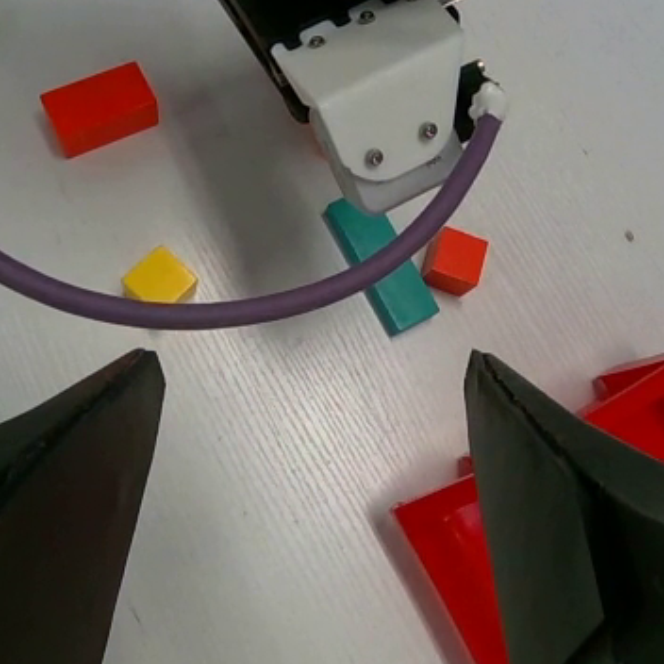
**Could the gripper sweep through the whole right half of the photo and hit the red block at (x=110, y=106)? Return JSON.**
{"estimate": "no"}

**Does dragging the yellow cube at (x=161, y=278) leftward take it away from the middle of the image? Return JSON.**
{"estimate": "yes"}

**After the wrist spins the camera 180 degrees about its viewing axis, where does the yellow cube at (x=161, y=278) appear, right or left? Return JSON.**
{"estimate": "right"}

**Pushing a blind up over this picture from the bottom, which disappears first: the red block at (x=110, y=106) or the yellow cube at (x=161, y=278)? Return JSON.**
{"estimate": "the yellow cube"}

